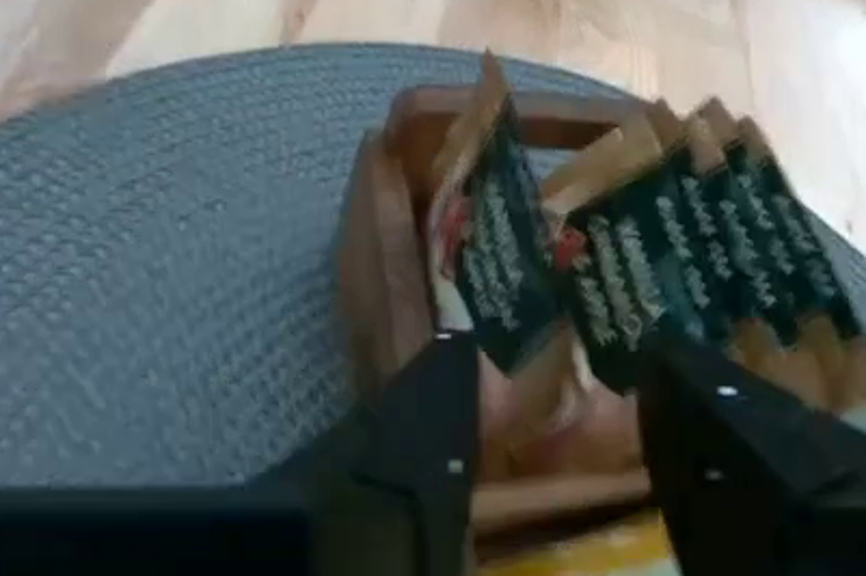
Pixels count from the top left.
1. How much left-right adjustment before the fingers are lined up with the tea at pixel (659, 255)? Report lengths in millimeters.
21 mm right
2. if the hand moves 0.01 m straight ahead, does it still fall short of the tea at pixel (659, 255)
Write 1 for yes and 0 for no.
1
